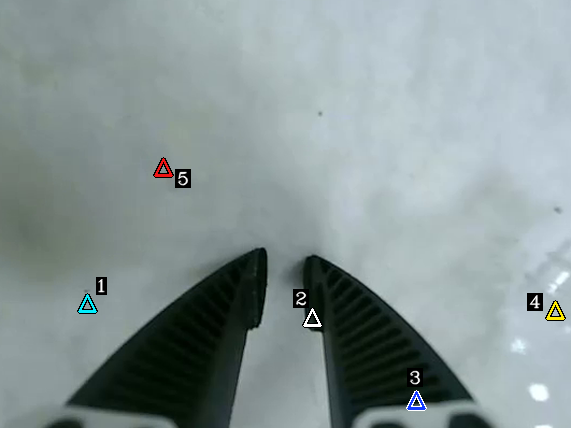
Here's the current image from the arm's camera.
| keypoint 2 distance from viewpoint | 11.8 centimeters. |
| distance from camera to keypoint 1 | 13.6 centimeters. |
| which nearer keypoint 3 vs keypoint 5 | Keypoint 3. |
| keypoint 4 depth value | 13.6 centimeters. |
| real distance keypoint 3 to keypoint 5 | 7.9 centimeters. |
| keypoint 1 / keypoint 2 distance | 6.4 centimeters. |
